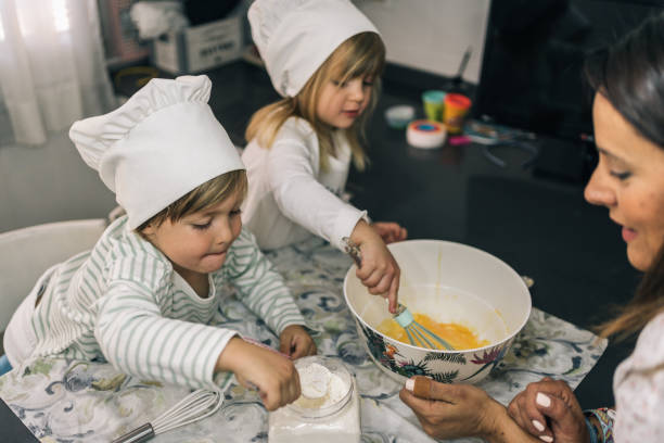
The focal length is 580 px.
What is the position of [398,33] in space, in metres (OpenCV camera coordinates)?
(0.22, -0.61, 1.87)

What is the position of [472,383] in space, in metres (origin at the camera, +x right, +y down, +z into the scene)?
(0.18, 0.21, 0.76)

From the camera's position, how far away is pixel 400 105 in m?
1.76

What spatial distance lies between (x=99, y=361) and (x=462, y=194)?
0.89 metres

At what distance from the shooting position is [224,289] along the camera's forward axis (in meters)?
0.96

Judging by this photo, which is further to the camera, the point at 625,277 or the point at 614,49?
the point at 625,277

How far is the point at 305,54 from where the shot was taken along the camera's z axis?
102 cm

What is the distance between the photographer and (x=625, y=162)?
0.57 meters

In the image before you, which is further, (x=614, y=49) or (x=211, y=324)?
(x=211, y=324)

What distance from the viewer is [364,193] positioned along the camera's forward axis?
138 cm

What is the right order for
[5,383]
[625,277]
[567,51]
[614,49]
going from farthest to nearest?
[567,51] → [625,277] → [5,383] → [614,49]

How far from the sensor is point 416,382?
0.69 metres

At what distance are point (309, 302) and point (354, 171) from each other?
2.00 ft

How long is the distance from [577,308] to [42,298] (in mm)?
897

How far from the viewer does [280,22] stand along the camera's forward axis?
1.02 m

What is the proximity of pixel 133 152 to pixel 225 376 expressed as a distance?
0.30 metres

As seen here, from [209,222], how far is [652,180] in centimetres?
53

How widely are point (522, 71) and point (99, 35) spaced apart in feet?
4.00

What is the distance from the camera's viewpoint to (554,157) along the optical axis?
58.7 inches

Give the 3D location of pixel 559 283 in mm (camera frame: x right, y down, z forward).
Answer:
(426, 117, 1082)

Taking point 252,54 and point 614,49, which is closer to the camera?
point 614,49

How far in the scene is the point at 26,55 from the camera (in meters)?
1.54

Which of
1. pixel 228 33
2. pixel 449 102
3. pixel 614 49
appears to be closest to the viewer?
pixel 614 49
